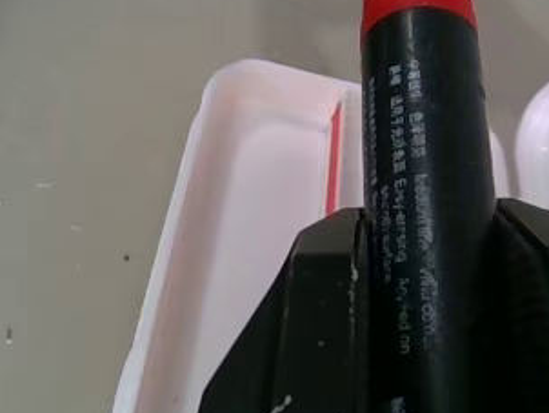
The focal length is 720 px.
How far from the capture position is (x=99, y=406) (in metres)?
0.159

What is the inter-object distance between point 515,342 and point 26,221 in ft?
0.468

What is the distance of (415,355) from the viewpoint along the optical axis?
7.6 centimetres

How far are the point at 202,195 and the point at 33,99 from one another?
5.8cm

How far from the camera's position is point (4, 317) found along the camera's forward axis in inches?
6.65

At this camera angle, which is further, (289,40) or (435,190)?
(289,40)

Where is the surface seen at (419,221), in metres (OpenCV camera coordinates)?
(0.017, 0.002, 0.084)

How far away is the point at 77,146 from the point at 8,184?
0.021 m

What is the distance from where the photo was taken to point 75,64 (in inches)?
8.80

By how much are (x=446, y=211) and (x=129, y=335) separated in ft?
0.346

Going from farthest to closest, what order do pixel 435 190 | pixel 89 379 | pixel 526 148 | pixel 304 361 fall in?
1. pixel 526 148
2. pixel 89 379
3. pixel 435 190
4. pixel 304 361

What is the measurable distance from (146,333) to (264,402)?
107 millimetres

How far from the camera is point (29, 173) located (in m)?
0.195

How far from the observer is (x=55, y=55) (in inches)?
8.84

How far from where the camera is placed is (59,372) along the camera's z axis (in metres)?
0.163

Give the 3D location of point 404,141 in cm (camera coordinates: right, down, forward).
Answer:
(1.7, -0.8, 9.0)

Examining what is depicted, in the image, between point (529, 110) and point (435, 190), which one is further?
point (529, 110)

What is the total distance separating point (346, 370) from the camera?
64 mm

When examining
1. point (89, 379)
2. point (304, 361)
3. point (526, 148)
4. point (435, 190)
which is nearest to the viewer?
point (304, 361)

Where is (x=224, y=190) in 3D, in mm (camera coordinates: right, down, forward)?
(-13, -5, 199)

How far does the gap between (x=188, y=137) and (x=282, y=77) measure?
0.107ft

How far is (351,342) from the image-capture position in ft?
0.219

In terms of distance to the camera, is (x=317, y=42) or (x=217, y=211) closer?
(x=217, y=211)
